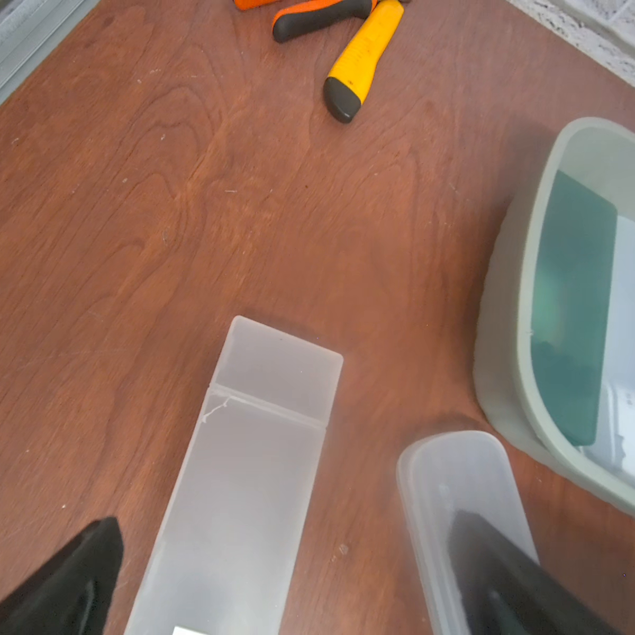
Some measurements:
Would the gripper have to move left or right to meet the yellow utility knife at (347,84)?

Right, as far as I can tell.

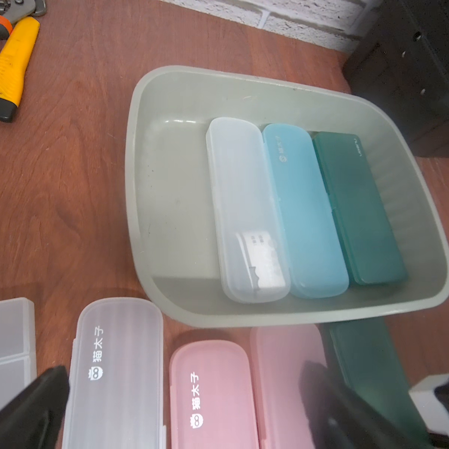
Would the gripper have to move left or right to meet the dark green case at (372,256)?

Right, as far as I can tell.

